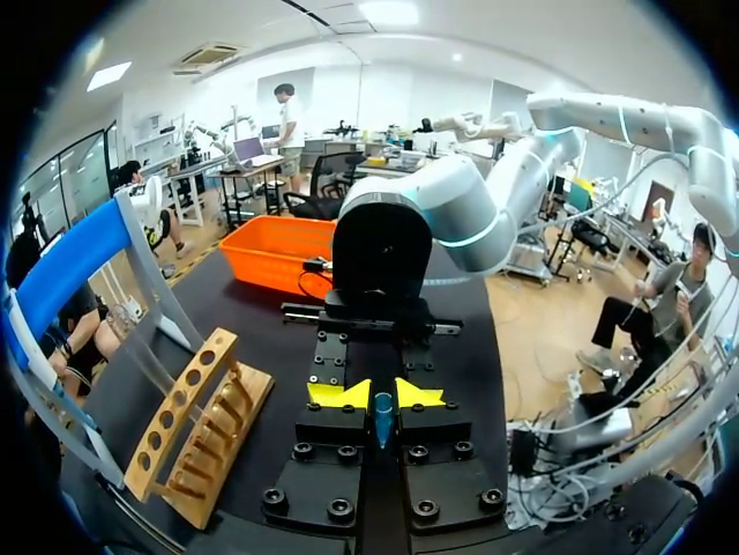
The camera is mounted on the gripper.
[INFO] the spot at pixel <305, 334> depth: 36.9 cm.
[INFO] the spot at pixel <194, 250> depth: 197.0 cm.
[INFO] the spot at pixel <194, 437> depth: 19.1 cm.
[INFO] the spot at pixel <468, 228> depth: 25.3 cm.
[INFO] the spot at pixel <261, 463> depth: 20.6 cm.
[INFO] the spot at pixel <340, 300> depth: 18.4 cm.
